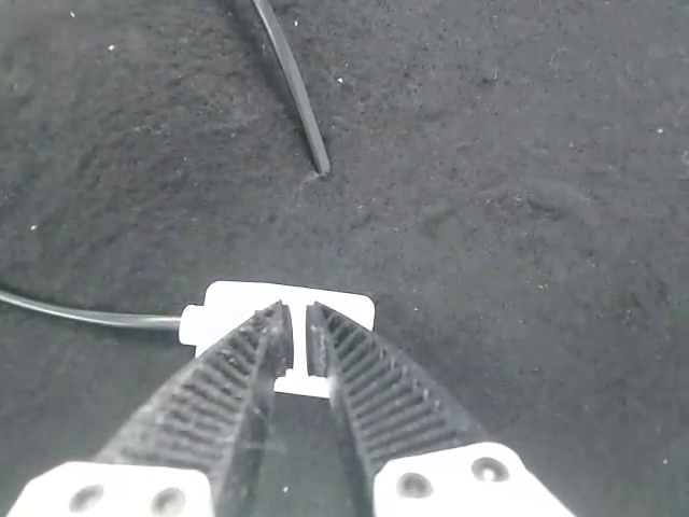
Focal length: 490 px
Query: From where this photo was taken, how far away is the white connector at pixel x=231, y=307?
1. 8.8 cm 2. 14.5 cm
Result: 2
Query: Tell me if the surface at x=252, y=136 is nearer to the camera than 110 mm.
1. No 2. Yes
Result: 1
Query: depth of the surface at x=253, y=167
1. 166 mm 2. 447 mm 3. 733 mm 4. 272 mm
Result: 1
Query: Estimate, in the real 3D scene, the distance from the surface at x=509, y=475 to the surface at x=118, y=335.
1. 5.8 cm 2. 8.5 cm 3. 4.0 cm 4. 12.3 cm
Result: 4
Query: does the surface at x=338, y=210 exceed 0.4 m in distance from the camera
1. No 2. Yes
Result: 1
